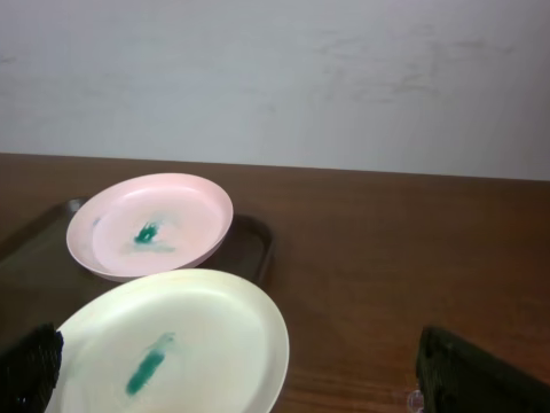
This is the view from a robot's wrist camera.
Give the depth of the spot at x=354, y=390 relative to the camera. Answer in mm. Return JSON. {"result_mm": 275}
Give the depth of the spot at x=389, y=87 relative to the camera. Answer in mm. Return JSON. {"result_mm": 573}
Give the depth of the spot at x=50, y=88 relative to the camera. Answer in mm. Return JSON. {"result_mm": 613}
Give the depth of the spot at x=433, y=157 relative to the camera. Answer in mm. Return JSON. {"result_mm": 619}
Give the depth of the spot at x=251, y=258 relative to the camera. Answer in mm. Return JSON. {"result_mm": 406}
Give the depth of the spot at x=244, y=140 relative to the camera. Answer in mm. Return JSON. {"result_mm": 631}
